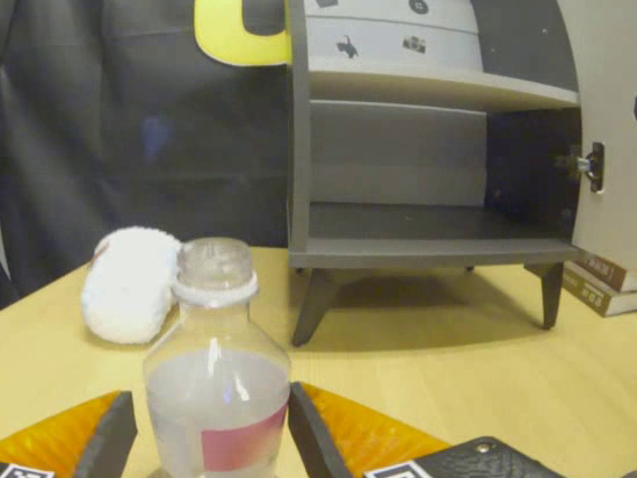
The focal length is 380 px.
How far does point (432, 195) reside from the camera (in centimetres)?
66.1

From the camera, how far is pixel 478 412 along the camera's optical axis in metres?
0.324

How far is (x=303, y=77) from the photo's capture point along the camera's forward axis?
0.316 metres

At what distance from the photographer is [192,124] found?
754 mm

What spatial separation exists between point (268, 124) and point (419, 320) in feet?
1.805

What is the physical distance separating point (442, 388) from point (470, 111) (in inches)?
20.48

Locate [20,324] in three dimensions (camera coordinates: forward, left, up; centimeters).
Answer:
(38.0, 39.9, -15.2)

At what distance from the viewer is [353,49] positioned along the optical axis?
23.61 inches

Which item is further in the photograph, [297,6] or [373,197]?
[373,197]

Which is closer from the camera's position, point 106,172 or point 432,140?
point 432,140

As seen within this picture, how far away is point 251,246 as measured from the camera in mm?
838

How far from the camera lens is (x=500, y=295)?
0.613m

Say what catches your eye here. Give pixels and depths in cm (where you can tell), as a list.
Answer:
- clear plastic bottle (216, 390)
- table (516, 390)
- books (607, 281)
- grey cabinet (400, 253): 39.6 cm

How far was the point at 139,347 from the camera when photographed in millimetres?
394

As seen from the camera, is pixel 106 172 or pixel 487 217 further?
pixel 106 172

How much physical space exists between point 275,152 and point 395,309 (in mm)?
454

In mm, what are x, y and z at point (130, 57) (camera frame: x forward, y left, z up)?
(687, 416, 488)

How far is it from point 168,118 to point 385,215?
21.21 inches
